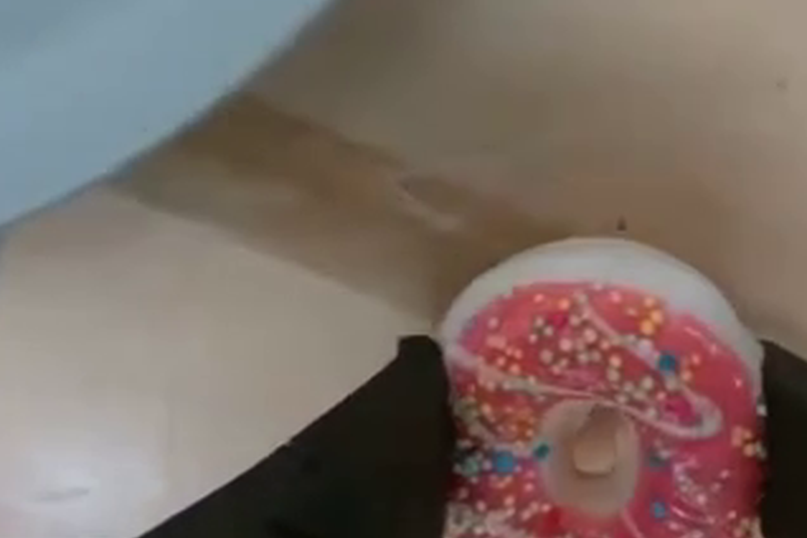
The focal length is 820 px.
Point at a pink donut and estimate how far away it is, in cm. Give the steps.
Position in the image: (600, 346)
Endpoints: (458, 441), (759, 425)
Span in pixels = √((759 - 458)² + (441 - 425)²) = 301 px
Actual span ≈ 3.5 cm
Depth = focal length · actual span / span in pixels = 820 · 3.5 / 301 = 9.5 cm
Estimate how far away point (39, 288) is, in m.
0.115
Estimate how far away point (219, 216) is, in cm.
11.2
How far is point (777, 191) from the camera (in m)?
0.116
